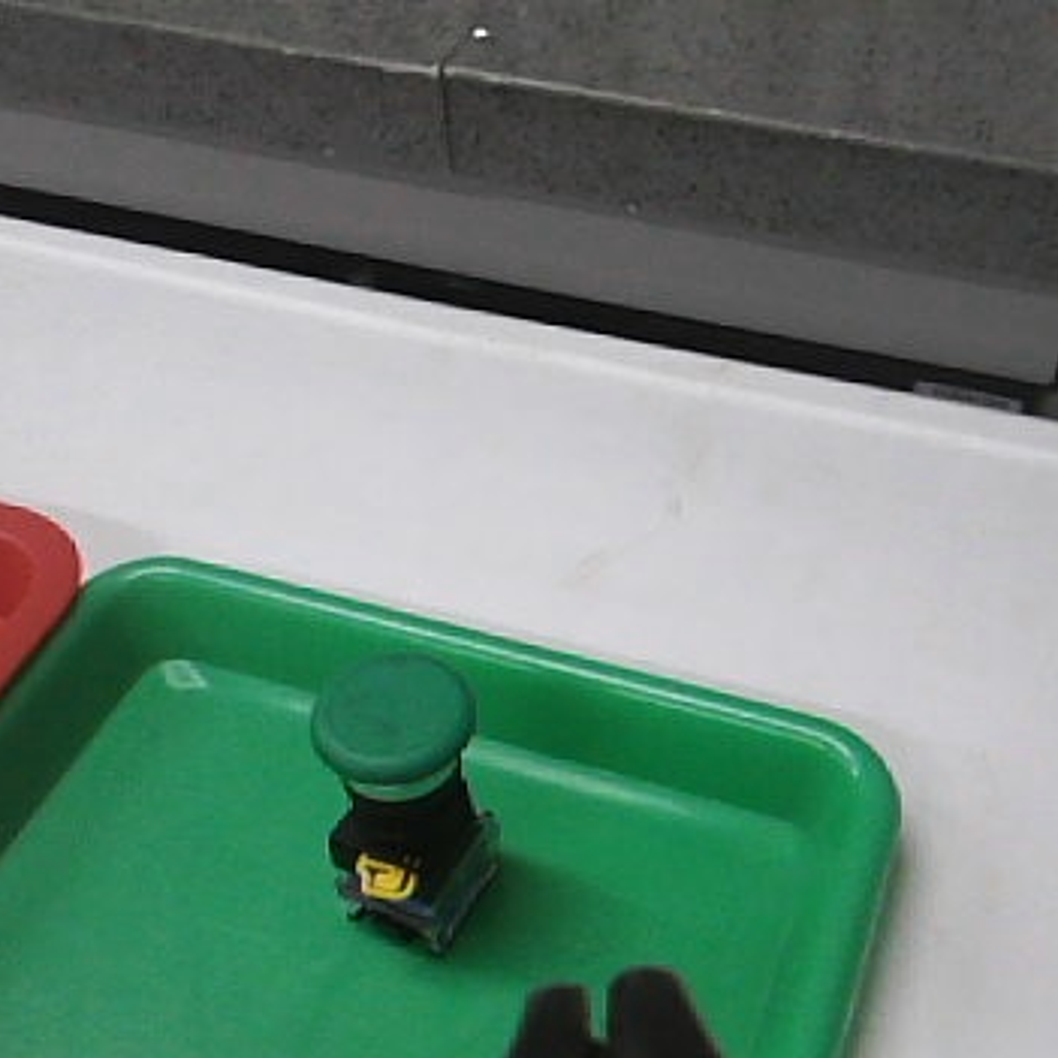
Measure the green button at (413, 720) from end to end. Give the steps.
Actual span ~ 3.7 cm
Opposite edges: (311, 720), (474, 720)
Span in the image = 474 - 311 = 163 px
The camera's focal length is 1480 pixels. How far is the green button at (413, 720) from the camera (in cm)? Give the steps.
Distance from the camera = focal length * actual span / span in the image = 1480 * 3.7 / 163 = 33.6 cm
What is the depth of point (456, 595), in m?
0.48
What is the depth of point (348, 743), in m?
0.34
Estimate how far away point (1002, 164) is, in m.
0.47
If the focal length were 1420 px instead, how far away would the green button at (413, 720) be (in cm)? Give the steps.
Distance from the camera = focal length * actual span / span in the image = 1420 * 3.7 / 163 = 32.2 cm
